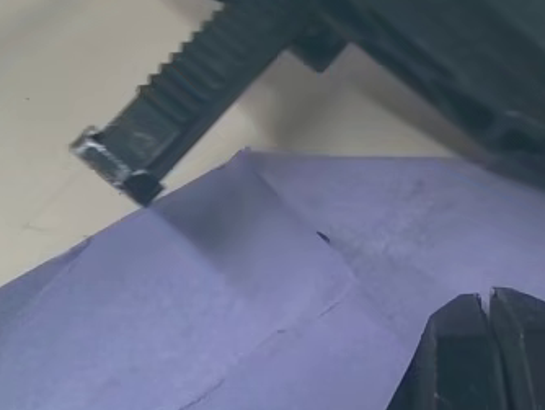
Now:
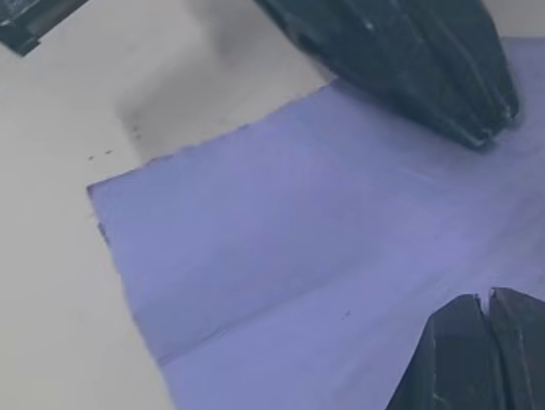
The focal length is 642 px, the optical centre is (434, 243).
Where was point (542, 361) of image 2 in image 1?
on the gripper
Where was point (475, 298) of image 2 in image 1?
on the gripper
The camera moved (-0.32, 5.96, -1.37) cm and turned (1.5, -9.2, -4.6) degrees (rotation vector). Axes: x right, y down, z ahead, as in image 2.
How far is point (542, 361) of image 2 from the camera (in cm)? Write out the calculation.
Match in image 1: it moves with the camera, so can't triangulate
Estimated depth ≈ 7.2 cm
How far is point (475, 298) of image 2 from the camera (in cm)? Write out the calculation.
Match in image 1: it moves with the camera, so can't triangulate
Estimated depth ≈ 9.1 cm
